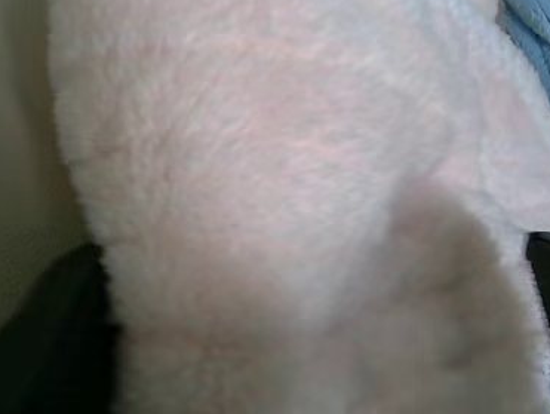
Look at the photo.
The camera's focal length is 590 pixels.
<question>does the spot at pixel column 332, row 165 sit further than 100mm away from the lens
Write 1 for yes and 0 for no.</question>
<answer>0</answer>
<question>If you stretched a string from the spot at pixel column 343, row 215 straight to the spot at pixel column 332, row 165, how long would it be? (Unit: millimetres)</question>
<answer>7</answer>
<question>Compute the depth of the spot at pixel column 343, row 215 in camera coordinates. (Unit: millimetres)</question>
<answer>84</answer>
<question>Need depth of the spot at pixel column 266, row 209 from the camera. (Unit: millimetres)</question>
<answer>75</answer>
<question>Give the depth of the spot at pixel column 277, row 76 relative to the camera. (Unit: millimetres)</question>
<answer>81</answer>
